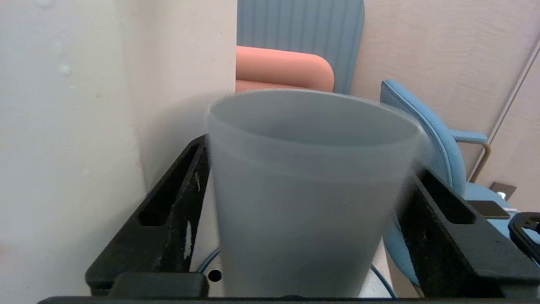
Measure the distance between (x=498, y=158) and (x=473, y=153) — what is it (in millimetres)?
113

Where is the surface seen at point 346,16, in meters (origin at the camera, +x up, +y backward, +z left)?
(0.670, -1.327, -0.364)

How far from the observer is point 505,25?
1131 millimetres

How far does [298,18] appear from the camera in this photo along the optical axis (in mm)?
1370

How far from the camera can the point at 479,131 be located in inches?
51.38

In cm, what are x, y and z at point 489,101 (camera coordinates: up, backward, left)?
(24.4, -124.5, -99.0)

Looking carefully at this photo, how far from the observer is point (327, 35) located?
138.2 cm

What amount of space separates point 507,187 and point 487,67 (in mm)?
582

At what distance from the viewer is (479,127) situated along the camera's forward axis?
4.259 feet

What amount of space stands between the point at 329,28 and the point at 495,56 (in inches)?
28.78

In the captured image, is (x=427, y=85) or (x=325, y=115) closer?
(x=325, y=115)

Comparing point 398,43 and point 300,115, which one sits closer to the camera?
point 300,115

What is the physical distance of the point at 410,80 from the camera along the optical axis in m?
1.34

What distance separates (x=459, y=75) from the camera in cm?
125.4

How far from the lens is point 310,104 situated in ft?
0.42

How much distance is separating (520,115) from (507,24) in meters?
0.39
